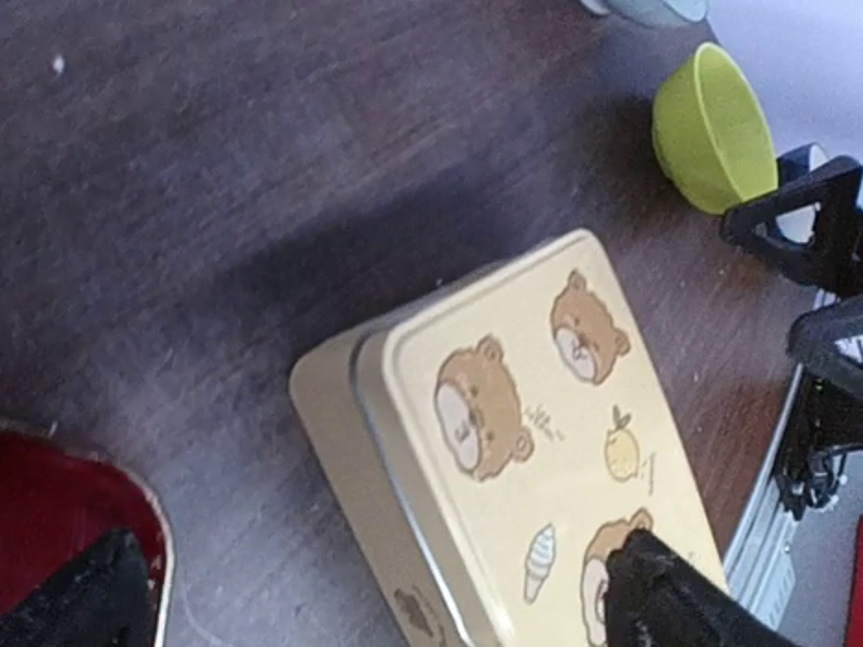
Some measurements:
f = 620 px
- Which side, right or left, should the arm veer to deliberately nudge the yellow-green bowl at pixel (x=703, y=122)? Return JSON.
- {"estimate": "right"}
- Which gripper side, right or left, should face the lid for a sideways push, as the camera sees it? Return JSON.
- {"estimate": "right"}
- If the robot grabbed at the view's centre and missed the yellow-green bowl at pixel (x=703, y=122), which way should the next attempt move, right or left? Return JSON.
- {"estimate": "right"}
